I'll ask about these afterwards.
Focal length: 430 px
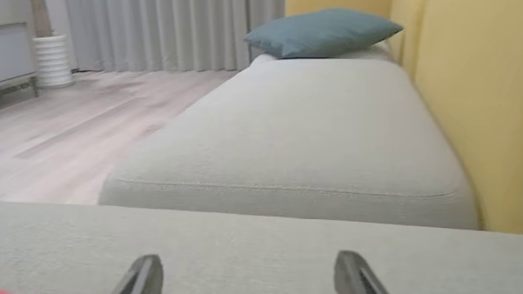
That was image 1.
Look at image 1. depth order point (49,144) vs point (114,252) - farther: point (49,144)
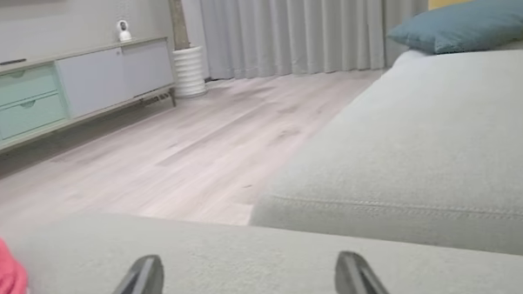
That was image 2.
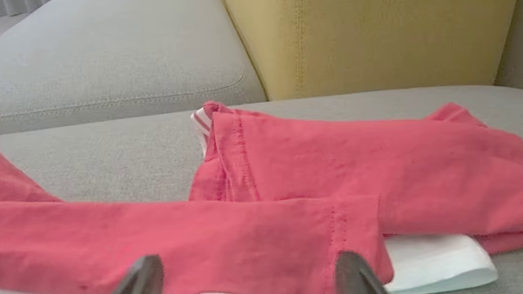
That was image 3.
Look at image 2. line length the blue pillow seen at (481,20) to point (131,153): 161.9 cm
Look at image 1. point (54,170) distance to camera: 165.7 cm
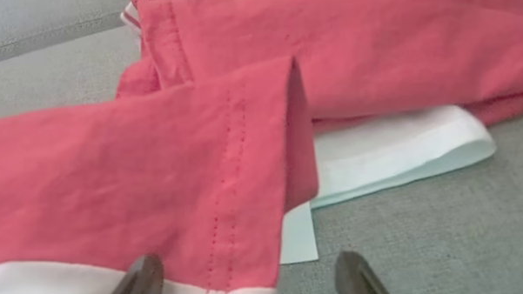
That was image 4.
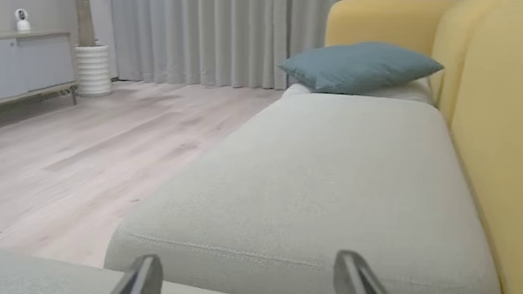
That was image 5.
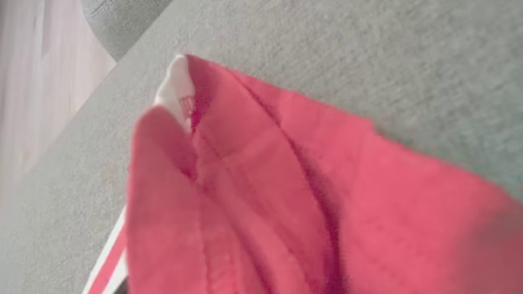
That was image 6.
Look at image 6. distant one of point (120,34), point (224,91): point (120,34)
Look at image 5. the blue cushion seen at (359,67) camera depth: 163.5 cm
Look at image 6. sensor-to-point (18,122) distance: 173.4 cm
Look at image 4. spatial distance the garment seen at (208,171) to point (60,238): 4.1 cm
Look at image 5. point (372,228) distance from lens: 58.7 cm
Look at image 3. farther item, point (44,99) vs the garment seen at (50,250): point (44,99)
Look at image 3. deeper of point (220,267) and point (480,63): point (480,63)
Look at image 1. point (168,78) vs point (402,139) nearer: point (402,139)
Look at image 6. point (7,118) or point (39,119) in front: point (39,119)
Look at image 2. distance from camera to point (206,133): 242.0 cm
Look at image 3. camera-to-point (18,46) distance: 81.9 cm
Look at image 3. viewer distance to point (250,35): 82.1 cm
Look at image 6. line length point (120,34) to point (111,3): 2.9 cm
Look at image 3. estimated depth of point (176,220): 16.8 cm
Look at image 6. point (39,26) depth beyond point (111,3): 140.4 cm
